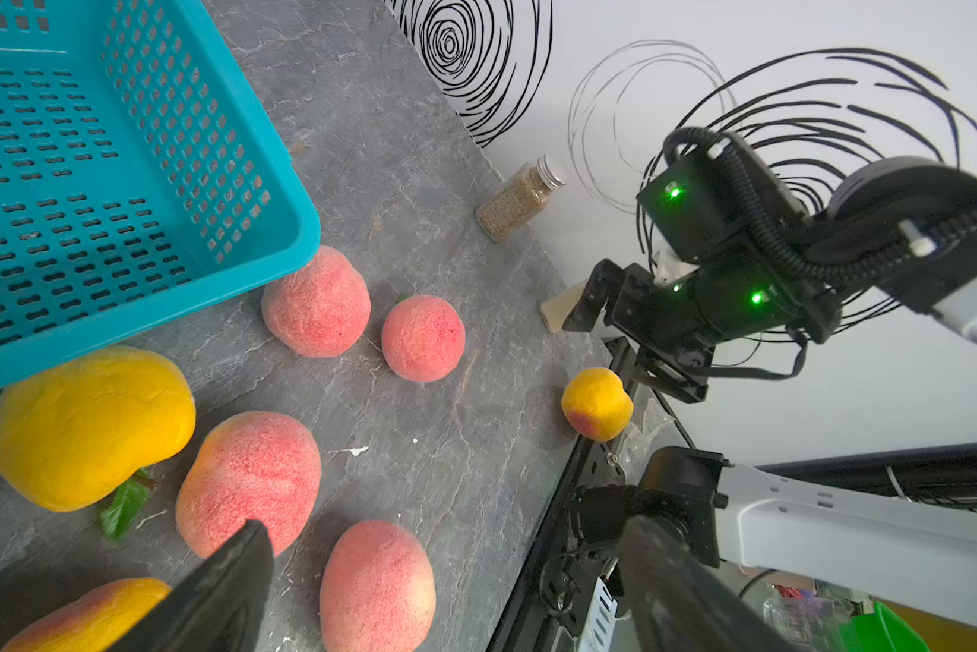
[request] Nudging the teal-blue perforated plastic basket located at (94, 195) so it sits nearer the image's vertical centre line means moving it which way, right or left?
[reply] Right
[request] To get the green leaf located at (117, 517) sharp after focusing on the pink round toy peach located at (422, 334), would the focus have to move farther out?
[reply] No
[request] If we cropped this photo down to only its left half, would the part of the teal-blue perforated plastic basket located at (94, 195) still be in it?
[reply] Yes
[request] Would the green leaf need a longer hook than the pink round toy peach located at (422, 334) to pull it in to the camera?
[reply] No
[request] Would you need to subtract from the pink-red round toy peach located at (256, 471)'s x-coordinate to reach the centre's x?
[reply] No
